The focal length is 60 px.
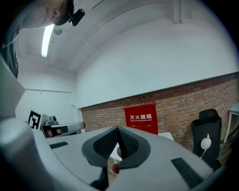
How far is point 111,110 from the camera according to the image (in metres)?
1.247

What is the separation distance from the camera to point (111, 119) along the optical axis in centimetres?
124.7

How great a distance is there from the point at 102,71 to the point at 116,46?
699 millimetres

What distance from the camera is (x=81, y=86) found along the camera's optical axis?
1877 mm

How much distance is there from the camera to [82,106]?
1741 millimetres

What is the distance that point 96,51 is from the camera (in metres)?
1.557

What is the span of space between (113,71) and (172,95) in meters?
1.125

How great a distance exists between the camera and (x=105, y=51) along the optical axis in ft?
4.296

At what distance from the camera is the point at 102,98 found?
1224 mm

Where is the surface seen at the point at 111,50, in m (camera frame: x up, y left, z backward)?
(1.117, 0.195, -1.178)

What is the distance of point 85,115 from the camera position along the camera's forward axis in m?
1.919

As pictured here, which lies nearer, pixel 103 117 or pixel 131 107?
pixel 131 107

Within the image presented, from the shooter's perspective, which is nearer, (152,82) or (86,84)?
(152,82)

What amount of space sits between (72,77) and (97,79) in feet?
6.359

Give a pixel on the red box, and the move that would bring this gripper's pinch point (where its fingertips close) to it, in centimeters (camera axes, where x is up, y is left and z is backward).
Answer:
(141, 117), offset (-16.6, -22.7, -42.7)

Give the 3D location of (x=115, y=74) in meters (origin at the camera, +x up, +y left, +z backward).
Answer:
(0.414, 0.081, -1.069)

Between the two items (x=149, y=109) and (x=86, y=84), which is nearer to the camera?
(x=149, y=109)

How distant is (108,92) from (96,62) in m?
1.093
